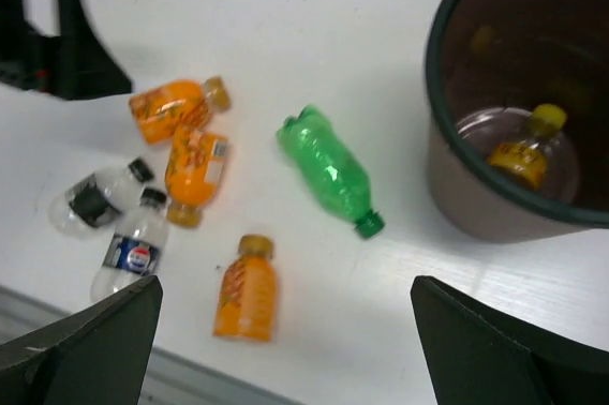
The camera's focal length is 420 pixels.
To be in the horizontal centre of the wrist-camera image, the yellow-capped bottle at (x=522, y=158) would need to be nudged to the left.
In image coordinates, the gripper lies on the following side of the orange bottle at (x=246, y=313): right.
The gripper lines up with the green bottle at (x=336, y=178) by moving to the right.
